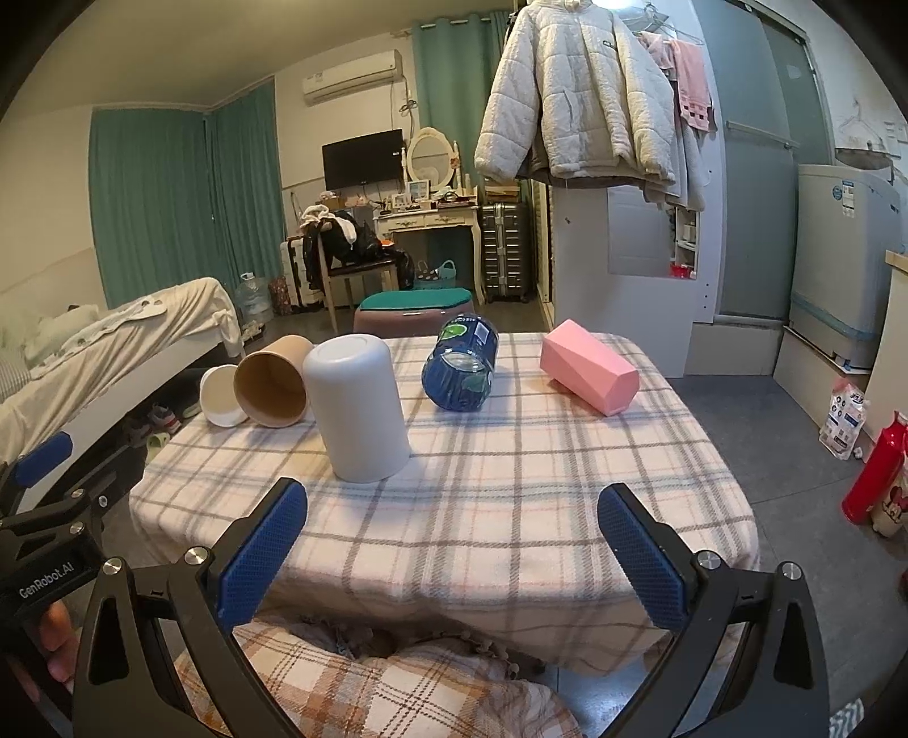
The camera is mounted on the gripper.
What's the grasp width for the pink faceted cup at (591, 375), in mm?
58

Which one is closer up, the brown paper cup at (273, 378) or the pink faceted cup at (591, 375)?
pink faceted cup

The plaid cloth is how far from the camera, in mm?
250

What is the depth value of the blue cup at (463, 369), in mm?
319

